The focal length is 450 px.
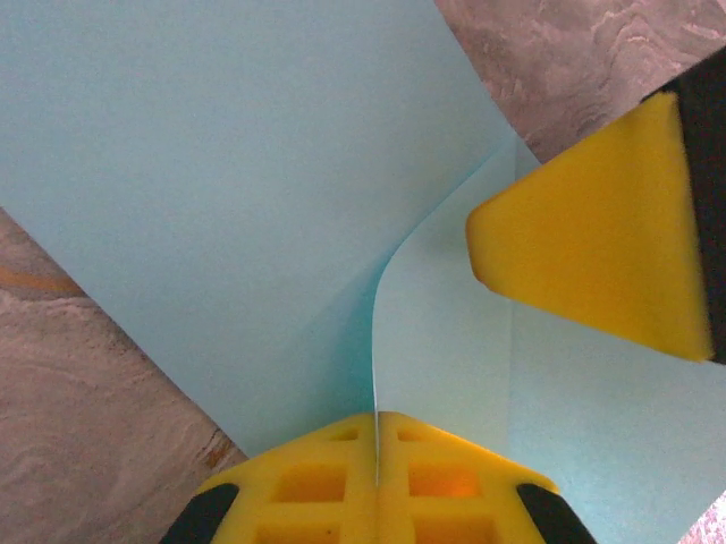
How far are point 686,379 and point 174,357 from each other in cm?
15.5

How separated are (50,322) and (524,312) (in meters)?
0.100

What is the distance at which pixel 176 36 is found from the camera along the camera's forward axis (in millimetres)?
80

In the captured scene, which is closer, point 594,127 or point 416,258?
point 416,258

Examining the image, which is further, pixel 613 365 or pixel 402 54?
pixel 613 365

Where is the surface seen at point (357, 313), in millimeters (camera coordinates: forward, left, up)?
(95, 2, -9)

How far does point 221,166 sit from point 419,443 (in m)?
0.061

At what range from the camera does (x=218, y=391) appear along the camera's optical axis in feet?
0.266

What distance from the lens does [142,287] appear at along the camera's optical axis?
0.076m

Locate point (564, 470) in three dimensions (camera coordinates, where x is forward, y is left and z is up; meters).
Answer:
(0.117, -0.052, -0.053)

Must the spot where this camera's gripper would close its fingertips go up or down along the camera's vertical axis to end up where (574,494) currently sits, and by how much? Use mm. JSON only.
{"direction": "down", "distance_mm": 25}

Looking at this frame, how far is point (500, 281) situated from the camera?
81mm

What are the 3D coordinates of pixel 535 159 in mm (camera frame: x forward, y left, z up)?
(121, -46, 31)

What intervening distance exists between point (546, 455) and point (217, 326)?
8.9 cm

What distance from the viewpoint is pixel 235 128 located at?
8.4 centimetres

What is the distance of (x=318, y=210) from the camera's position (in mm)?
91

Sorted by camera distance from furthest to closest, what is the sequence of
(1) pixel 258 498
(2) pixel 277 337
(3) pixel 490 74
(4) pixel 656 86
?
(4) pixel 656 86 → (3) pixel 490 74 → (2) pixel 277 337 → (1) pixel 258 498

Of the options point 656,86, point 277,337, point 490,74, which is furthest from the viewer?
point 656,86

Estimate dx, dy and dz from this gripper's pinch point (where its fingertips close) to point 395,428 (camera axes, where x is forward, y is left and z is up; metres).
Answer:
(-0.011, -0.004, 0.006)

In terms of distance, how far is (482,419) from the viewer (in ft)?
0.345

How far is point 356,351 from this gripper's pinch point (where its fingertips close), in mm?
19

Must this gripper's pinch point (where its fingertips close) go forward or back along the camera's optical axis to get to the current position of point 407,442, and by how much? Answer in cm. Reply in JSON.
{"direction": "back", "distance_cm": 1.7}

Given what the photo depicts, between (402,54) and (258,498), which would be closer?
(258,498)

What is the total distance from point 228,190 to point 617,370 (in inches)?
4.59

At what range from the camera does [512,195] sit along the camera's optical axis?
0.075 m

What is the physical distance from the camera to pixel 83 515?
0.233 ft

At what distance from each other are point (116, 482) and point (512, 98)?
12.3 cm
